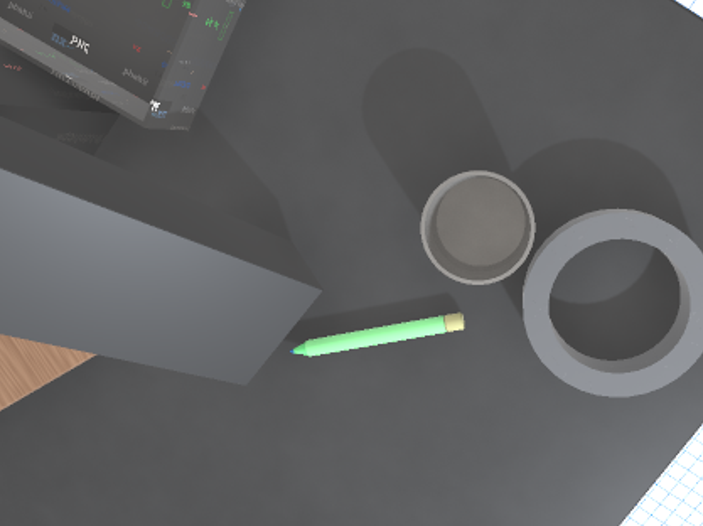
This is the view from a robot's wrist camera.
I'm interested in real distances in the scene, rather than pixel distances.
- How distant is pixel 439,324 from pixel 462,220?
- About 0.06 metres
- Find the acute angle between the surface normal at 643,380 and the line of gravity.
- About 1°
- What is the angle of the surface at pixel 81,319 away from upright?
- About 41°
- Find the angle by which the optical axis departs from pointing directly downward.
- About 17°
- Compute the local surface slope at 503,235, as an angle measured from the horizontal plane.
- About 0°
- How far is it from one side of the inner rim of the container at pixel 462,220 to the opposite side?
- About 0.06 metres
